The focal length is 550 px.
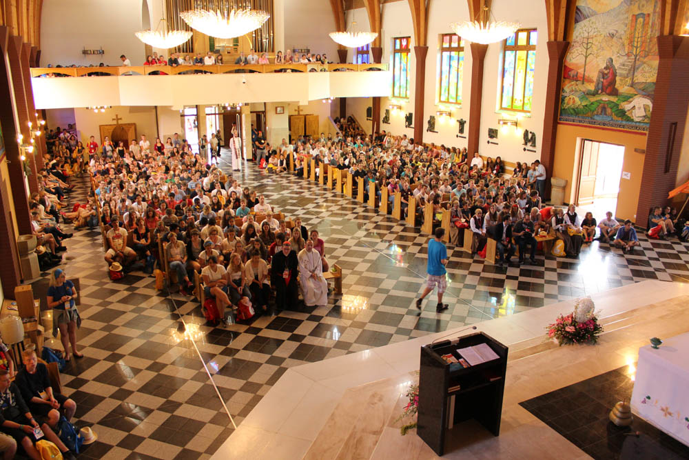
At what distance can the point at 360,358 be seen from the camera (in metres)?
7.67

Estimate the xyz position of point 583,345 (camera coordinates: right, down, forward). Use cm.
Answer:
(317, 153, 723)

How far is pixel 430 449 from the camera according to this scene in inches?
201

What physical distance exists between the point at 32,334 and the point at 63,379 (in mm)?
862

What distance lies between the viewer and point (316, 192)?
1756 centimetres

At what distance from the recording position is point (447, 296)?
9820mm

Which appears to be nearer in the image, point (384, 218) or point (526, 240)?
point (526, 240)

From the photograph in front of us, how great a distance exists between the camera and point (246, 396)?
6.91 m

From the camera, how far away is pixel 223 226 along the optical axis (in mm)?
11039

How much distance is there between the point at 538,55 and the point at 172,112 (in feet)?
48.0

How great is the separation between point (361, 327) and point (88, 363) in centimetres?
400

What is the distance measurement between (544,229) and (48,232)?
11062 millimetres

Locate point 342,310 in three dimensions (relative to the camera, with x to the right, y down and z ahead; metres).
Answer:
(-0.03, 1.37, 9.26)

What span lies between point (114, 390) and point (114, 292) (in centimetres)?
347

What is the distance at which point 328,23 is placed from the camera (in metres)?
27.1

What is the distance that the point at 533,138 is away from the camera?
17156mm

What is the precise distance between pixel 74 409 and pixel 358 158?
544 inches

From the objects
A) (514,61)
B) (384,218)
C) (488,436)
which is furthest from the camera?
(514,61)

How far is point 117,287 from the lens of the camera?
10.3 meters

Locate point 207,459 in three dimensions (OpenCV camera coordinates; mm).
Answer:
(-1458, 2445, 5816)

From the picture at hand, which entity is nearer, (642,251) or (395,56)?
(642,251)

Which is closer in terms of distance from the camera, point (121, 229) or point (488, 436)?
point (488, 436)

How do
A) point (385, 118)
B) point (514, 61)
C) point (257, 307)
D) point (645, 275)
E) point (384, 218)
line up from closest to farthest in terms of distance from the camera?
point (257, 307)
point (645, 275)
point (384, 218)
point (514, 61)
point (385, 118)
